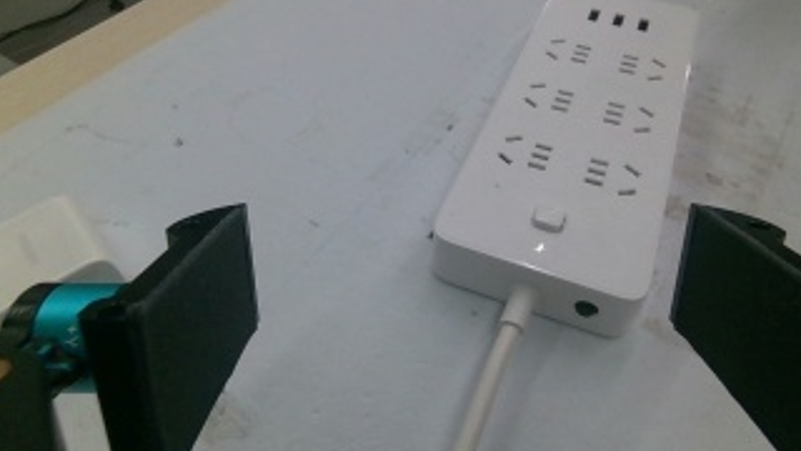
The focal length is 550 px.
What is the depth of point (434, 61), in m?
0.338
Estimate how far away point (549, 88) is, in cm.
27.3
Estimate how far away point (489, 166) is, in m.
0.240
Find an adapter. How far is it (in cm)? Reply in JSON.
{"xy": [41, 254], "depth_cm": 22.1}
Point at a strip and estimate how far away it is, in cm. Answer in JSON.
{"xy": [566, 141], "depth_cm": 24.9}
